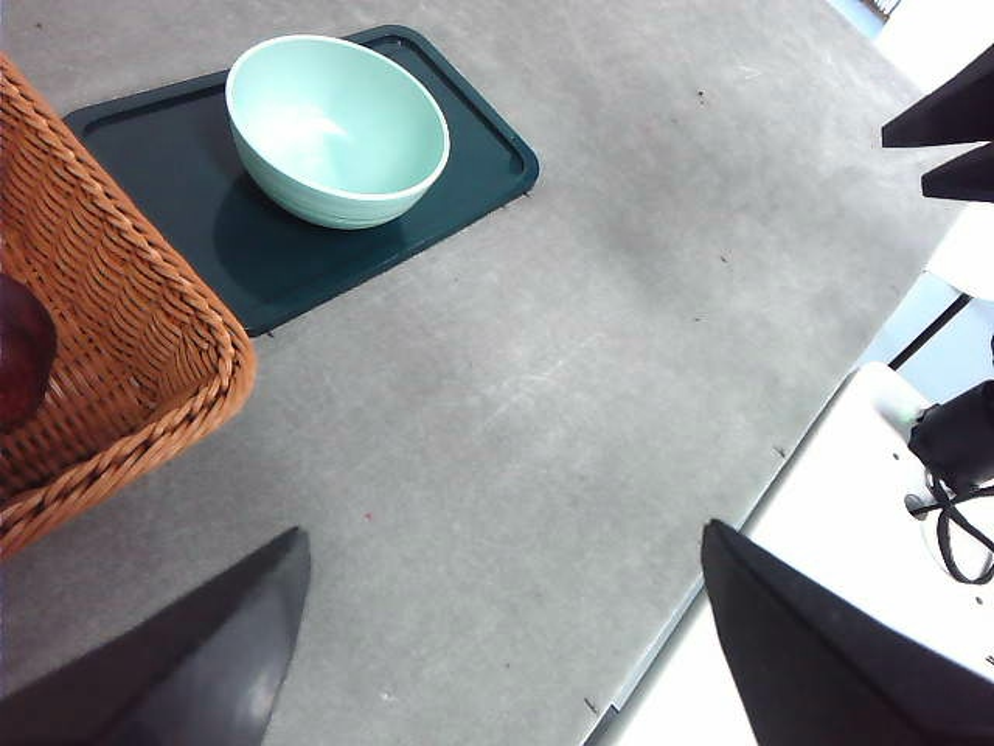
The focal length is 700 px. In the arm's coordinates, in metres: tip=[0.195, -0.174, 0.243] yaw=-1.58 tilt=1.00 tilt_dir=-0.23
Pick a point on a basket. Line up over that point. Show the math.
Basket: pixel (109, 344)
Spot straight below the gripper: (345, 733)
Error right in the picture ~ -0.131 m
Error up in the picture ~ 0.155 m
Picture right, in the arm's axes = (cos(yaw), sin(yaw)) = (cos(-1.58), sin(-1.58)) = (-0.009, -1.000)
Picture up, in the arm's axes = (-sin(yaw), cos(yaw)) = (1.000, -0.009)
Move = error right * picture right + error up * picture up = -0.131 * (-0.009, -1.000) + 0.155 * (1.000, -0.009) = (0.156, 0.130) m
Target = tip + move = (0.195, -0.174) + (0.156, 0.130) = (0.351, -0.044) m
Length of the move = sqrt(0.156**2 + 0.130**2) = 0.203 m
Lined up before moving (within 0.02 m)? 0.203 >= 0.02, so no
